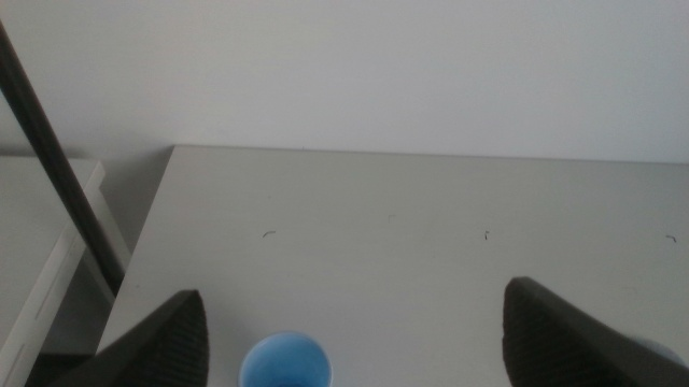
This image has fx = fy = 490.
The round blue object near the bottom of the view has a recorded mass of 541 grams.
Compute the norm of the vector from the cup at 284,363 to the dark rod at 59,171. Answer in a sentence.
As the crow flies, the cup at 284,363 to the dark rod at 59,171 is 25.4 centimeters.
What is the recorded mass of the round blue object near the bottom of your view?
Its recorded mass is 541 grams.
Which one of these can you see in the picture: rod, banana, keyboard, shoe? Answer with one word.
Rod
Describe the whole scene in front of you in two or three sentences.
A plain light grey surface fills the middle of the view, with a few small dark marks on it and a white wall behind. A round blue object, which looks like a cup, sits at the bottom between my two dark gripper fingers, and another bluish rounded object is partly hidden at the lower right. On the left, a dark rod slants across the view in front of a white structure.
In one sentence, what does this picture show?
A pale grey surface against a white wall, with a blue round object near the bottom, a dark rod on the left and two dark gripper fingers at the lower edge.
Say whether the cup at 284,363 sits closer to the lens than the surface at 532,355 does.
no
Give the depth of the dark rod at 59,171 relative to the camera. Answer in a sentence.
The distance from the camera to the dark rod at 59,171 is 42.2 centimeters.
